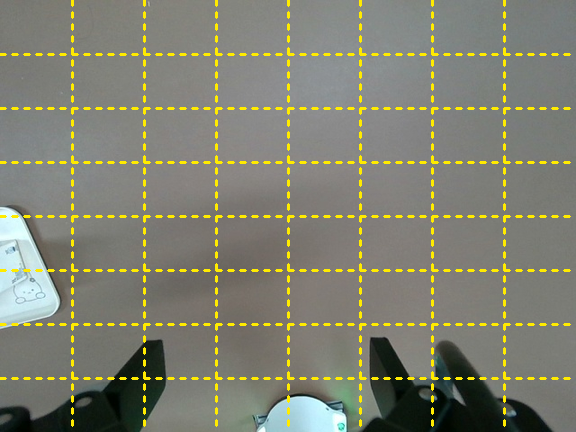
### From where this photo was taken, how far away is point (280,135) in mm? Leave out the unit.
585

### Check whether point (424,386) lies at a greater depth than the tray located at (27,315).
no

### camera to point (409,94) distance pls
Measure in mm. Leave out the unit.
566

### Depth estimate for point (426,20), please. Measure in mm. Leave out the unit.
539

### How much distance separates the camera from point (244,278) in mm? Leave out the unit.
649

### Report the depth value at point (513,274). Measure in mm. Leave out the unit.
641

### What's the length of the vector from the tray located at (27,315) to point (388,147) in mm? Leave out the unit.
743

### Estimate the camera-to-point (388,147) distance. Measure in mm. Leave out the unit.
587

